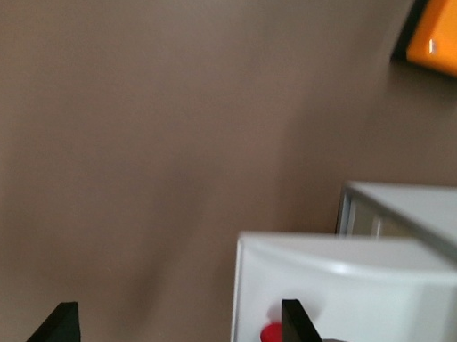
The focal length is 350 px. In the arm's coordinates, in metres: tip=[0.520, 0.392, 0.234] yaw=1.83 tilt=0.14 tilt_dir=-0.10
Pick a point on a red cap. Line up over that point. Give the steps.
Red cap: at (271, 335)
Spot straight below the gripper: (202, 181)
Offset right in the image: about 0.056 m
Offset up in the image: about -0.069 m
Image right, in the arm's axes = (cos(yaw), sin(yaw)) = (cos(1.83), sin(1.83)) = (-0.256, 0.967)
Image up, in the arm's axes = (-sin(yaw), cos(yaw)) = (-0.967, -0.256)
Move = offset right * image right + offset up * image up = 0.056 * (-0.256, 0.967) + (-0.069) * (-0.967, -0.256) = (0.052, 0.072) m
New position = tip + move = (0.520, 0.392) + (0.052, 0.072) = (0.572, 0.464) m
Distance to move = sqrt(0.052^2 + 0.072^2) = 0.089 m
Lined up before the move (within 0.02 m)? 0.089 >= 0.02, so no
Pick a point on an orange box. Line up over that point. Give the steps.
Orange box: at (447, 44)
Spot straight below the gripper: (202, 181)
Offset right in the image: about 0.215 m
Offset up in the image: about 0.140 m
Image right, in the arm's axes = (cos(yaw), sin(yaw)) = (cos(1.83), sin(1.83)) = (-0.256, 0.967)
Image up, in the arm's axes = (-sin(yaw), cos(yaw)) = (-0.967, -0.256)
Move = offset right * image right + offset up * image up = 0.215 * (-0.256, 0.967) + 0.140 * (-0.967, -0.256) = (-0.190, 0.172) m
New position = tip + move = (0.520, 0.392) + (-0.190, 0.172) = (0.330, 0.564) m
Distance to move = sqrt((-0.190)^2 + 0.172^2) = 0.256 m
Lined up before the move (within 0.02 m)? 0.256 >= 0.02, so no
